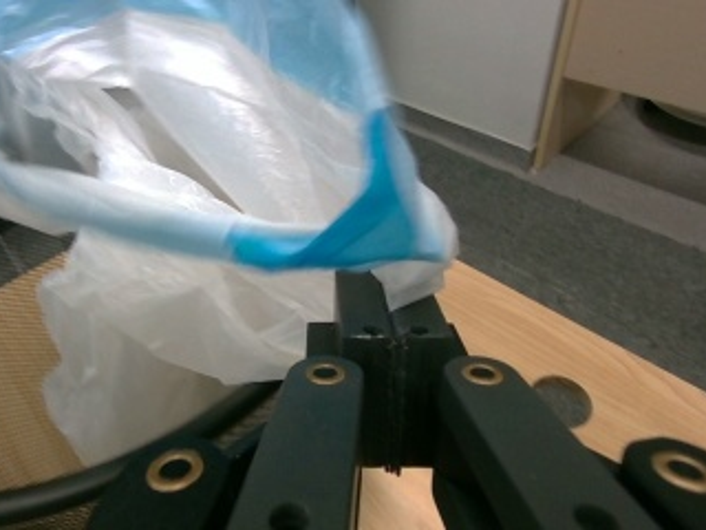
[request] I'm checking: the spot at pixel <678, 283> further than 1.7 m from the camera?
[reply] No.
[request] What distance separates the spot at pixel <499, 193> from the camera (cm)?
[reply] 155.0 cm.
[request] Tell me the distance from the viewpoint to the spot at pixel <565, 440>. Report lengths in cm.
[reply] 5.7 cm.
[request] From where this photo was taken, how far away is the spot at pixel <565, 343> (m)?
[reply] 0.451 m.
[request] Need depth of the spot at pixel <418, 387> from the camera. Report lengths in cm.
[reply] 7.9 cm.
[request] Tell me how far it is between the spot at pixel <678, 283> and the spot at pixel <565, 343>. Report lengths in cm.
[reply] 100.7 cm.
